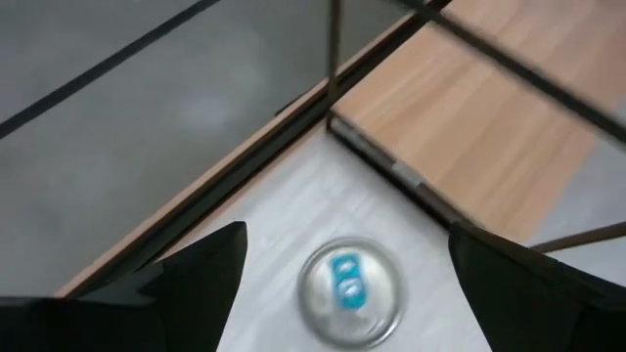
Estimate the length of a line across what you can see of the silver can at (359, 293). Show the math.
Actual span ~ 9.1 cm
Edge pixels: (297, 293), (404, 293)
Apparent span = 404 - 297 = 107 px
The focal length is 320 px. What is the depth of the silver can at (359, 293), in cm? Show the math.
Depth = focal length * actual span / apparent span = 320 * 9.1 / 107 = 27.2 cm
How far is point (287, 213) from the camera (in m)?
0.296
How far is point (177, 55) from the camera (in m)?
1.454
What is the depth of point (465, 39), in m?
0.144
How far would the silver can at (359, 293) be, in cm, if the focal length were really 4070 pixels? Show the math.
Depth = focal length * actual span / apparent span = 4070 * 9.1 / 107 = 346.1 cm
